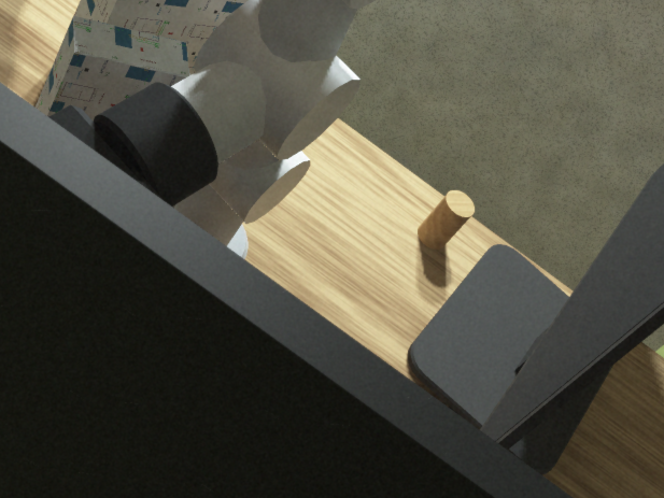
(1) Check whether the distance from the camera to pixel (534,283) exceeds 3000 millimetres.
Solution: no
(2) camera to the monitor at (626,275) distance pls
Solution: ~922 millimetres
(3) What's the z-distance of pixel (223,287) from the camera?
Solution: ~388 millimetres
